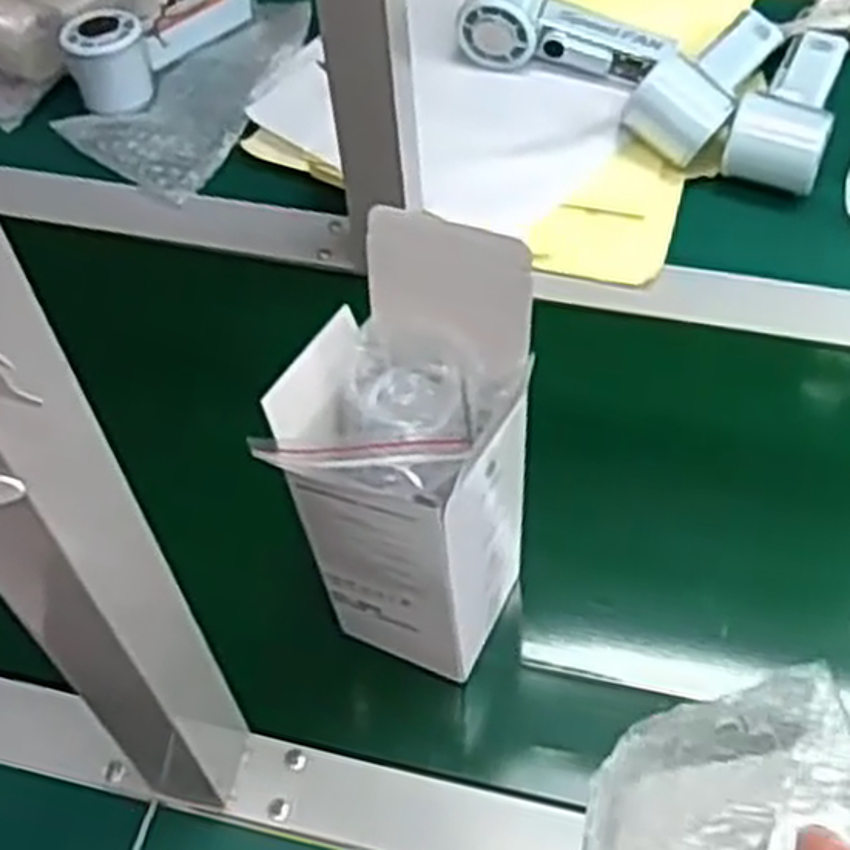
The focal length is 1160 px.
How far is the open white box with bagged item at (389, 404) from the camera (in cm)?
52.3
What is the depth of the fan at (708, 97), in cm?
79.3
